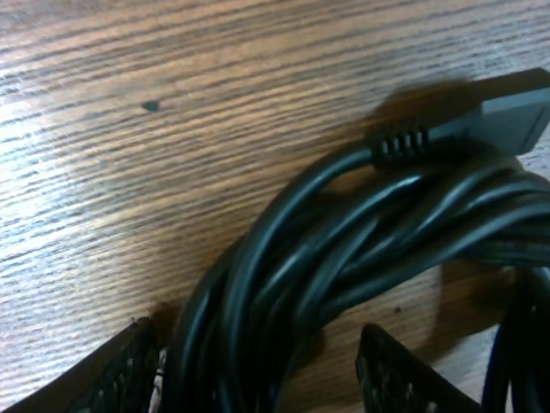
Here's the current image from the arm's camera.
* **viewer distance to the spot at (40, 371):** 0.095 meters
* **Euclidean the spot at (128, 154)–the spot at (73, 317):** 0.045 meters
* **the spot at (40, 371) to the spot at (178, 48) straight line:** 0.089 meters
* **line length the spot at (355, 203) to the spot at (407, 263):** 0.016 meters
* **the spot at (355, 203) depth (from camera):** 0.081 meters
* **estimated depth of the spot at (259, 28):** 0.087 meters
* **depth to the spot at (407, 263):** 0.079 meters
